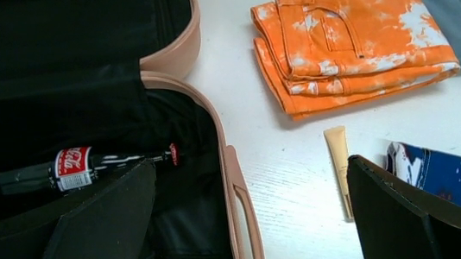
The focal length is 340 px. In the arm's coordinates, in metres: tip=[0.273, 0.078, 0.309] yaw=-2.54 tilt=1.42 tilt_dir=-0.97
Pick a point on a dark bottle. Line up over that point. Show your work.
Dark bottle: at (76, 168)
Spot straight below the gripper: (252, 253)
Offset right in the image: about -0.202 m
Offset up in the image: about 0.093 m
Image right, in the arm's axes = (cos(yaw), sin(yaw)) = (cos(-2.54), sin(-2.54)) = (-0.824, -0.566)
Image up, in the arm's axes = (-sin(yaw), cos(yaw)) = (0.566, -0.824)
Move = offset right * image right + offset up * image up = -0.202 * (-0.824, -0.566) + 0.093 * (0.566, -0.824) = (0.219, 0.038) m
Goal = tip + move = (0.273, 0.078) + (0.219, 0.038) = (0.492, 0.116) m
Length of the move = sqrt(0.219^2 + 0.038^2) = 0.222 m
Lined up before moving (within 0.02 m)? 0.222 >= 0.02, so no
